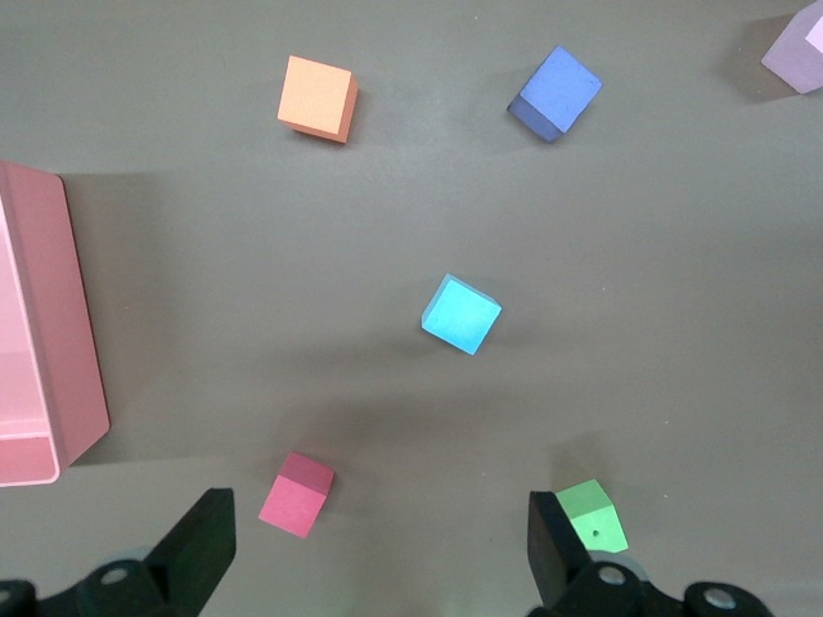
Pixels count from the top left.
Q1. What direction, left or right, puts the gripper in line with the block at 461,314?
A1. right

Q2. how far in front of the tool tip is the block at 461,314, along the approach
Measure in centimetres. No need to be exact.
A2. 35

